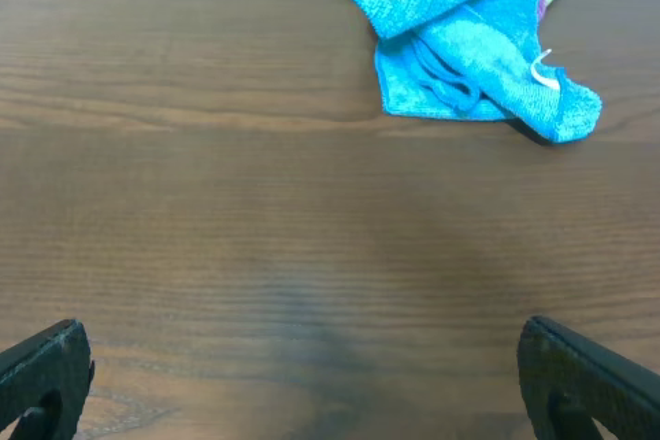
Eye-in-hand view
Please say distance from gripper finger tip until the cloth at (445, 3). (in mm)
304 millimeters.
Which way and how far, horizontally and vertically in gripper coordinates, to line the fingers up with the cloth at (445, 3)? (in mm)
Right: 106 millimeters; up: 62 millimeters.
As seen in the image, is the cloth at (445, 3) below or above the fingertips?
Above.
